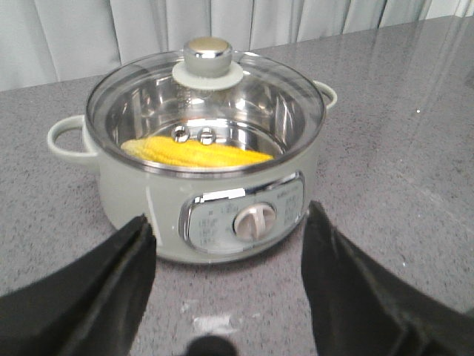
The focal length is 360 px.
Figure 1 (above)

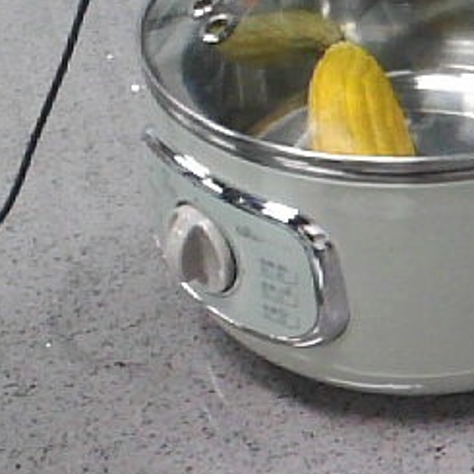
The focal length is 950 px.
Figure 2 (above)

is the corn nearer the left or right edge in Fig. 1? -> left
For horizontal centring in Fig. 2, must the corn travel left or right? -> left
